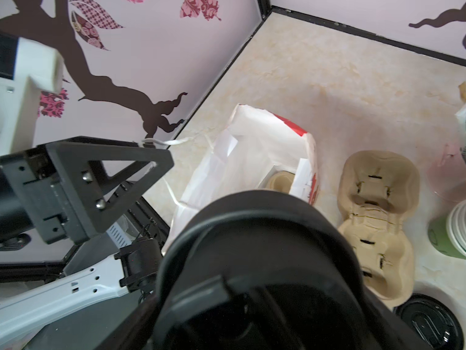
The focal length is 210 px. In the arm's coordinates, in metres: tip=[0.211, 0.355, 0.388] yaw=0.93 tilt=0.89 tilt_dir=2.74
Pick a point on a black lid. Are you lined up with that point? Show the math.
Black lid: at (424, 313)
Spot straight below the gripper: (311, 276)
Error right in the image ≈ 0.183 m
Error up in the image ≈ -0.050 m
Image right, in the arm's axes = (cos(yaw), sin(yaw)) = (cos(0.93), sin(0.93)) = (0.598, 0.802)
Image up, in the arm's axes = (-sin(yaw), cos(yaw)) = (-0.802, 0.598)
Move = error right × image right + error up × image up = 0.183 × (0.598, 0.802) + (-0.050) × (-0.802, 0.598) = (0.150, 0.117) m
Goal = tip + move = (0.211, 0.355) + (0.150, 0.117) = (0.361, 0.472) m
Distance to move = √(0.150² + 0.117²) = 0.190 m
Lined up (within 0.02 m)? 0.190 ≥ 0.02, so no
